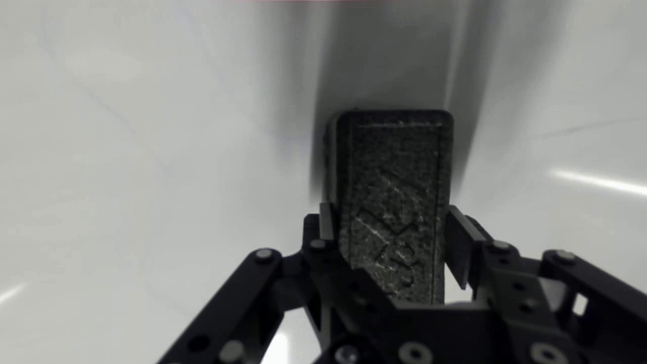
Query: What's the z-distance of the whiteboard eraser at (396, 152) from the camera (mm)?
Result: 148 mm
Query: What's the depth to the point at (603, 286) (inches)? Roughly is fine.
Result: 4 in
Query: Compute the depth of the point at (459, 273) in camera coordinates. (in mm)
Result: 141 mm
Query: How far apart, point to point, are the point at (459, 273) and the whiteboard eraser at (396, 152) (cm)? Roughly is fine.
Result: 6 cm
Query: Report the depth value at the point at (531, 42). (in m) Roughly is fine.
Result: 0.16 m
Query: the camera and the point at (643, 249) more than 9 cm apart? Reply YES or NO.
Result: YES
